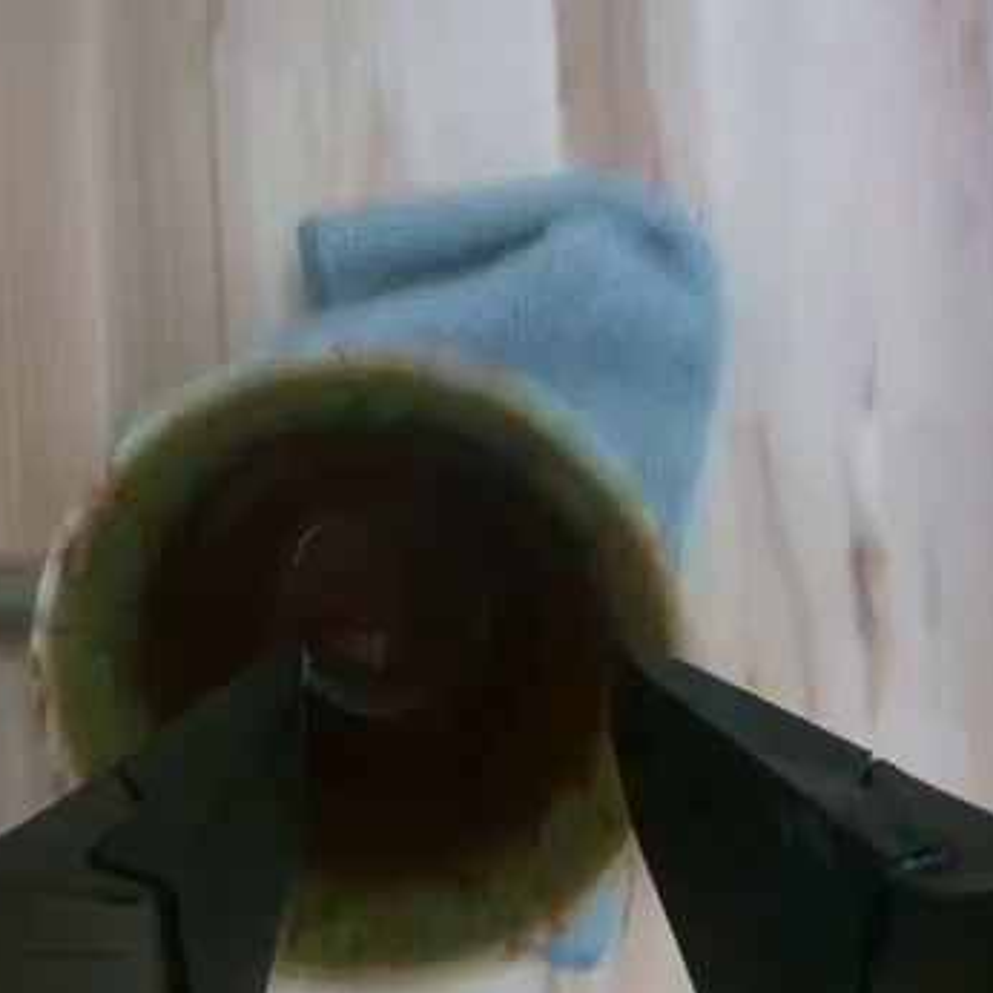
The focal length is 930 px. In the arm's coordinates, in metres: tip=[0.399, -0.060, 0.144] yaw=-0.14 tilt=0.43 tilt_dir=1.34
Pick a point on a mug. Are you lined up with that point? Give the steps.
Mug: at (363, 500)
Going straight down, the gripper lands at: (386, 621)
Error right in the image ≈ -0.006 m
Error up in the image ≈ 0.031 m
Image right, in the arm's axes = (cos(yaw), sin(yaw)) = (cos(-0.14), sin(-0.14)) = (0.990, -0.140)
Image up, in the arm's axes = (-sin(yaw), cos(yaw)) = (0.140, 0.990)
Move = error right · image right + error up · image up = -0.006 · (0.990, -0.140) + 0.031 · (0.140, 0.990) = (-0.002, 0.032) m
New position = tip + move = (0.399, -0.060) + (-0.002, 0.032) = (0.397, -0.028) m
Length of the move = √((-0.002)² + 0.032²) = 0.032 m
Lined up (within 0.02 m)? 0.032 ≥ 0.02, so no
